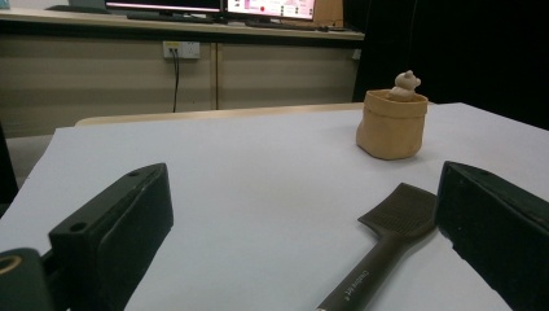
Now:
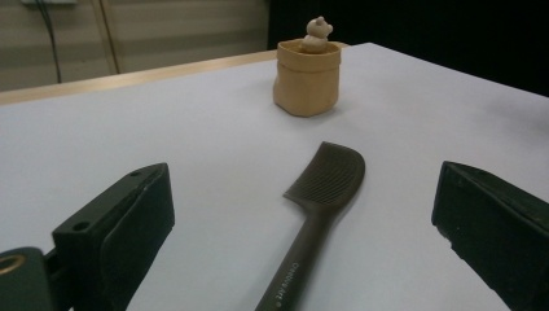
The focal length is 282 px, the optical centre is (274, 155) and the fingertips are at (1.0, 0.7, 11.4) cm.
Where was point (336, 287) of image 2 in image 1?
[404, 308]
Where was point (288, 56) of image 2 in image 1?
[374, 101]
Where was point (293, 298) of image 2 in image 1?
[361, 299]
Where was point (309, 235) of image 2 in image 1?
[379, 254]
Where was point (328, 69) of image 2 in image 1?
[413, 117]
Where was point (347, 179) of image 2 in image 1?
[424, 216]
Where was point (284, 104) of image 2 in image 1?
[366, 146]
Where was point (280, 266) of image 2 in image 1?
[350, 273]
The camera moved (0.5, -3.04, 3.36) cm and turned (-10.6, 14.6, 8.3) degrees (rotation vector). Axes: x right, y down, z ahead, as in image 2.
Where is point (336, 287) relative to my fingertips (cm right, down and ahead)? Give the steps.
Match in image 1: (404, 308)
Lens distortion: small
Without the rotation = (404, 308) rotated by (10.6, -14.6, -8.3) degrees = (333, 225)
Parallax in y = 225 − 287 = -62 px
Pixels from centre = 225 − 155 = 70 px
Depth = (focal length × move down − pixels from centre × move ahead) / parallax = (282 × (-3.04) − 70 × 3.36) / (-62) = (-857.28 − 235.2) / (-62) = -1092.48 / (-62) = 17.6 cm
Right of the camera = (x − centre x) × depth / focal length = (336 − 274) × 17.6 / 282 = 3.9 cm
Down from the camera = (y − centre y) × depth / focal length = (287 − 155) × 17.6 / 282 = 8.2 cm
Offset = (right, down, depth) − fingertips = (3.9, 8.2, 17.6) − (1.0, 0.7, 11.4) = (2.9, 7.5, 6.2) cm
Would the fingertips close on that exact spot? no
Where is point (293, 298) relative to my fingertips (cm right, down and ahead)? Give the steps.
Match in image 1: (361, 299)
Lens distortion: small
Without the rotation = (361, 299) rotated by (10.6, -14.6, -8.3) degrees = (297, 226)
Parallax in y = 226 − 298 = -72 px
Pixels from centre = 226 − 155 = 71 px
Depth = (focal length × move down − pixels from centre × move ahead) / parallax = (282 × (-3.04) − 71 × 3.36) / (-72) = (-857.28 − 238.56) / (-72) = -1095.84 / (-72) = 15.2 cm
Right of the camera = (x − centre x) × depth / focal length = (293 − 274) × 15.2 / 282 = 1.0 cm
Down from the camera = (y − centre y) × depth / focal length = (298 − 155) × 15.2 / 282 = 7.7 cm
Offset = (right, down, depth) − fingertips = (1.0, 7.7, 15.2) − (1.0, 0.7, 11.4) = (0.0, 7.0, 3.8) cm
Would the fingertips close on that exact spot? no
